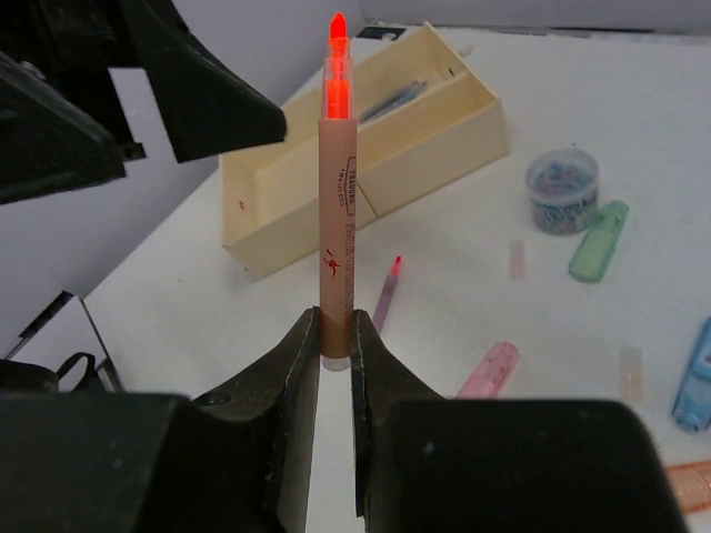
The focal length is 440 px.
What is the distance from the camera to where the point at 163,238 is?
695 millimetres

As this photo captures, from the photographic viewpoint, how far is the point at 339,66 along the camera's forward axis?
11.4 cm

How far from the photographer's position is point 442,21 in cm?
72.4

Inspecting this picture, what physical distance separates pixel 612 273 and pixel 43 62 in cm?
40.4

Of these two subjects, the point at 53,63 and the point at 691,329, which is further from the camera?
the point at 691,329

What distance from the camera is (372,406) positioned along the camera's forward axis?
0.232 feet

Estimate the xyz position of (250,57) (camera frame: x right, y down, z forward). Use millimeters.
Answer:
(-182, -372, 745)

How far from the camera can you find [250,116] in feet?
0.66

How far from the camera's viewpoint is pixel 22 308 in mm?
684

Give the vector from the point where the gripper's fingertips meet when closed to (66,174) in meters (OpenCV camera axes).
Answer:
(-0.080, -0.046, -0.021)

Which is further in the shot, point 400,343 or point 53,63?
point 400,343

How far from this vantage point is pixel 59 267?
69.3cm

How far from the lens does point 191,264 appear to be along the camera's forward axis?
2.041 feet

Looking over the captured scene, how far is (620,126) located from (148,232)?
0.72 metres

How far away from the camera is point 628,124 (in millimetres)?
439

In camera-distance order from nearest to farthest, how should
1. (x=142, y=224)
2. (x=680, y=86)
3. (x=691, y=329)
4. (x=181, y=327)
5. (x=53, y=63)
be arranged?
(x=53, y=63) → (x=691, y=329) → (x=680, y=86) → (x=181, y=327) → (x=142, y=224)

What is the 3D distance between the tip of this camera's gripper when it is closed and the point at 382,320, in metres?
0.28

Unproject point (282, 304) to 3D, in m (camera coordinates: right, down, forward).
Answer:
(-0.084, 0.037, 0.502)

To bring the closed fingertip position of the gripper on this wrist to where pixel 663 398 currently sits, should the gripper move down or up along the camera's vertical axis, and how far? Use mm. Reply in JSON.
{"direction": "down", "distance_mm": 71}

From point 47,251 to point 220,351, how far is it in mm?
388

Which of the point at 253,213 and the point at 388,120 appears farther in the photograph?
the point at 253,213

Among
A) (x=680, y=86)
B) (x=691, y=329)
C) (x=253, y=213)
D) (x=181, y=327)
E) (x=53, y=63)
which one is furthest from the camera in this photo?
(x=253, y=213)

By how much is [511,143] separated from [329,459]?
0.39m

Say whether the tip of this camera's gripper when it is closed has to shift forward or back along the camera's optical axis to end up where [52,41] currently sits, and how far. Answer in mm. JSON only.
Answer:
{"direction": "forward", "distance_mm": 37}

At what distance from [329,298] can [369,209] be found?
1.215ft

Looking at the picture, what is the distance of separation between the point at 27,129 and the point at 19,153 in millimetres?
10

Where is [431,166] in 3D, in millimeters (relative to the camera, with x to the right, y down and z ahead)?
(82, -116, 470)
